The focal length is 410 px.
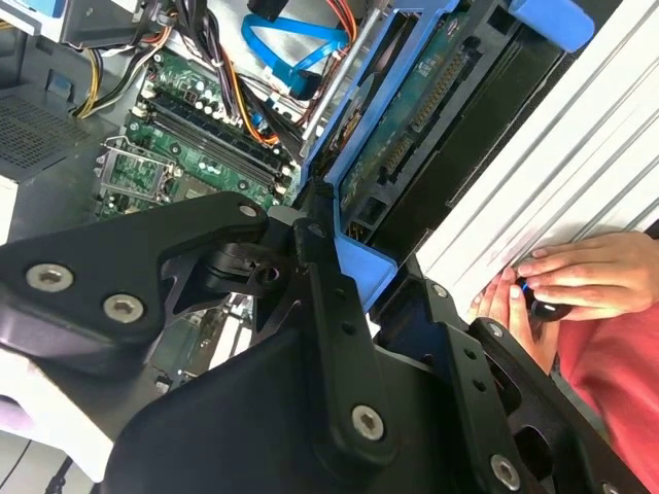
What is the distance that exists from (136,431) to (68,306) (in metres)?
0.022

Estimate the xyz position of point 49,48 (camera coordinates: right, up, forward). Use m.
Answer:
(-0.258, 0.183, 0.375)

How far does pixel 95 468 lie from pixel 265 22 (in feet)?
0.855

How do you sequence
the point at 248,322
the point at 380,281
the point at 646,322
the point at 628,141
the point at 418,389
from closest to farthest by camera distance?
the point at 418,389 → the point at 380,281 → the point at 628,141 → the point at 248,322 → the point at 646,322

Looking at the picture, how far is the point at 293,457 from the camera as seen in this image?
60 mm

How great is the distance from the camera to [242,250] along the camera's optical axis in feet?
0.342

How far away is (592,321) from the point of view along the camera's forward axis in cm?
64.8

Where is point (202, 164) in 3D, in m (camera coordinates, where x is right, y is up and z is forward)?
(-0.126, 0.081, 0.410)

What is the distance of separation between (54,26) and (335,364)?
0.867 ft

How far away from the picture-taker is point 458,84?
0.105m

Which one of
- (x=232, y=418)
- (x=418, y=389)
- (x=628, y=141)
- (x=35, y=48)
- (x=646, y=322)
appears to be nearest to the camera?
(x=232, y=418)

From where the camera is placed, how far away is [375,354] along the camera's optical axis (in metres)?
0.077

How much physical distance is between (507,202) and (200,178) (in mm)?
331

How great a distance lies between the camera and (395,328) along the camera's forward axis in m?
0.124

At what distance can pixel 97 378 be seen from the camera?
63 millimetres

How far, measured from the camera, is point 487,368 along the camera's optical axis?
0.089 metres

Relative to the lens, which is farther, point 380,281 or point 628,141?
point 628,141

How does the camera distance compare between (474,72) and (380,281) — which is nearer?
(474,72)

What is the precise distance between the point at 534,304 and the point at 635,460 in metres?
0.327

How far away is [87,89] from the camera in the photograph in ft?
1.283

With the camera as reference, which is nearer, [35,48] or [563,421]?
[563,421]

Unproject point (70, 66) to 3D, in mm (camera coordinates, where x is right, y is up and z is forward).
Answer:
(-243, 169, 382)
